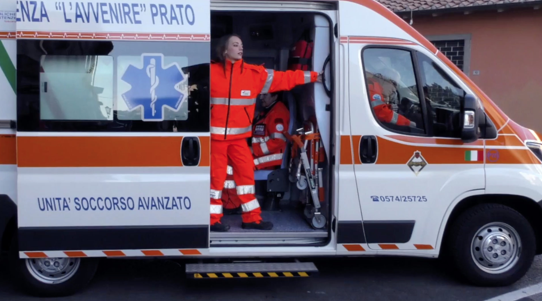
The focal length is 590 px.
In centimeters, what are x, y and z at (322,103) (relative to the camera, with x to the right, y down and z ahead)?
(44, -40, 514)

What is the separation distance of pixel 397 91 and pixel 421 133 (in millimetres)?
397

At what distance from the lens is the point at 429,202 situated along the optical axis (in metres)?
4.89

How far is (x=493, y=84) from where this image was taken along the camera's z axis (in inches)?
590

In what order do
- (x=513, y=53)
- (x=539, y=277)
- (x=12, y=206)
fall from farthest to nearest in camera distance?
(x=513, y=53), (x=539, y=277), (x=12, y=206)

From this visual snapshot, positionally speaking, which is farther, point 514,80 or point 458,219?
point 514,80

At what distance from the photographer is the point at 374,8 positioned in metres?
4.88

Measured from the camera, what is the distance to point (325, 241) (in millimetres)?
4969

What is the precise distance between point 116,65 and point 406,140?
2.37 m

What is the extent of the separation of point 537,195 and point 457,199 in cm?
66

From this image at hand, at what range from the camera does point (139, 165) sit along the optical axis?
4.49 meters

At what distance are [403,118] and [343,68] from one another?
66cm

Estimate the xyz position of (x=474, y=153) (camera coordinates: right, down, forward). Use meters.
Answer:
(1.65, 0.02, 4.94)

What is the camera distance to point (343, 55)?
4.82 metres

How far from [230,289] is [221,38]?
2223mm

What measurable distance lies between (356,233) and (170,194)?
1526mm

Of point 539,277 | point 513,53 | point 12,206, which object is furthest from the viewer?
point 513,53

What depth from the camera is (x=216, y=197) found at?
5.03m

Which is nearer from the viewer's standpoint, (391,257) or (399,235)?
(399,235)

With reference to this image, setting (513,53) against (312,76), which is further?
(513,53)

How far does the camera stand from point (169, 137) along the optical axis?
4.52m

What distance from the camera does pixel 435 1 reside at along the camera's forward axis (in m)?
15.3

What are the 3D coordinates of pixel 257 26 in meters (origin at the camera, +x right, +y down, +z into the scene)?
(-0.15, -1.34, 6.36)
